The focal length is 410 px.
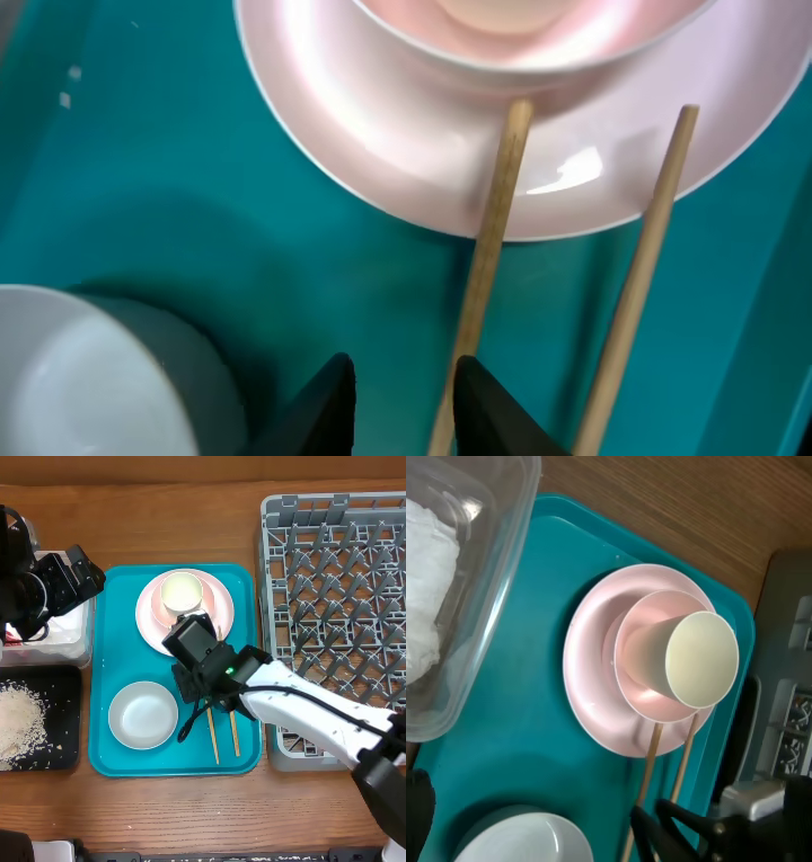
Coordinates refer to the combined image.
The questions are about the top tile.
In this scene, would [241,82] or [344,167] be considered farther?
[241,82]

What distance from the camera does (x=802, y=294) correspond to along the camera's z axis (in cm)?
13.1

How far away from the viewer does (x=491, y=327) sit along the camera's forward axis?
0.149 m

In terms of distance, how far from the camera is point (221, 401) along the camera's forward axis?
0.448 ft

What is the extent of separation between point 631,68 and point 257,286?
0.516 feet

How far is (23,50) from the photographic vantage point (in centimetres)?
16.0

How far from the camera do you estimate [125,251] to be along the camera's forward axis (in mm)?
166

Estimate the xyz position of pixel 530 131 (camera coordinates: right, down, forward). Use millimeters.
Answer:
(45, -34, 145)

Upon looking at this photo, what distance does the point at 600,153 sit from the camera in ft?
0.457

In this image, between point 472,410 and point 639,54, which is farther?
point 639,54

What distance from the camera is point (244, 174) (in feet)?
0.532

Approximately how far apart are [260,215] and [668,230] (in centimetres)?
15.0

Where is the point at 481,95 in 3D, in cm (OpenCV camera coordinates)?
(2.8, -4.7, 14.7)

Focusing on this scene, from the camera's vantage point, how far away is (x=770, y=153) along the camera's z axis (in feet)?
0.463

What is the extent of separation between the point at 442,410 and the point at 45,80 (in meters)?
0.202

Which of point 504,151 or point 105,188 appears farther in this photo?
point 105,188

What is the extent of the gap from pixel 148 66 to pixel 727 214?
0.228 m

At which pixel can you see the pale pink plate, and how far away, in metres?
(379, 140), 0.147 metres
